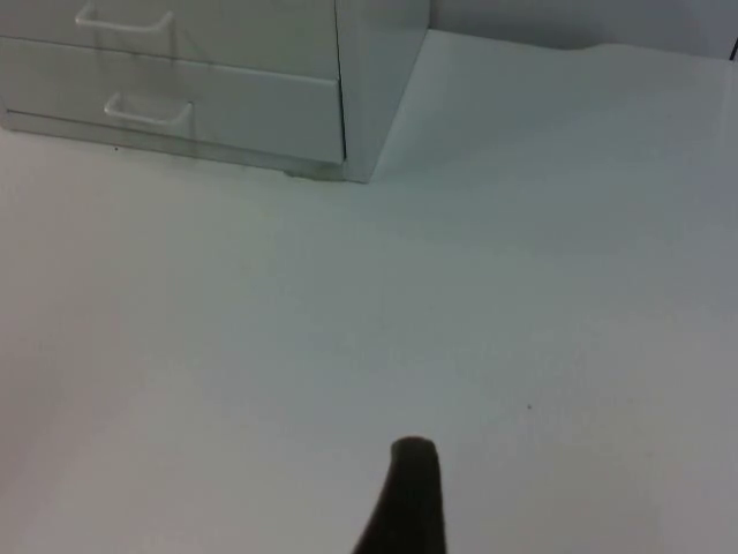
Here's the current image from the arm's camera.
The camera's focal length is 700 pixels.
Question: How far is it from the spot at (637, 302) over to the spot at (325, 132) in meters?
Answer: 0.265 m

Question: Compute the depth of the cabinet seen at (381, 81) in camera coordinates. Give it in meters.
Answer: 0.572 m

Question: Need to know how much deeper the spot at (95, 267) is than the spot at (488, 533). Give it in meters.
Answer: 0.141 m

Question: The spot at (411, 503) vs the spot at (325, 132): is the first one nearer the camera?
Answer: yes

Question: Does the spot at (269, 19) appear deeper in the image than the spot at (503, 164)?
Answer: no

